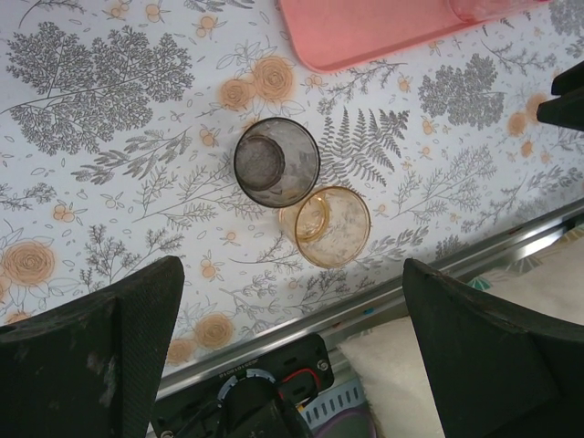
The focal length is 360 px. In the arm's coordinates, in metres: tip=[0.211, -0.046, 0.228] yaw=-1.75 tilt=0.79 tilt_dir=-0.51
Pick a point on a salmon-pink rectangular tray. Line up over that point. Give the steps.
Salmon-pink rectangular tray: pixel (335, 34)
Where the gripper would land: (224, 210)
Gap right in the picture ≈ 0.116 m
Gap up in the picture ≈ 0.180 m
Picture right, in the arm's axes = (cos(yaw), sin(yaw)) = (cos(-1.75), sin(-1.75)) = (-0.178, -0.984)
Picture up, in the arm's axes = (-sin(yaw), cos(yaw)) = (0.984, -0.178)
Move = gap right × picture right + gap up × picture up = 0.116 × (-0.178, -0.984) + 0.180 × (0.984, -0.178) = (0.156, -0.146) m
New position = tip + move = (0.211, -0.046) + (0.156, -0.146) = (0.367, -0.192) m
Distance to move = √(0.156² + (-0.146)²) = 0.214 m
Lined up before the move (within 0.02 m)? 0.214 ≥ 0.02, so no
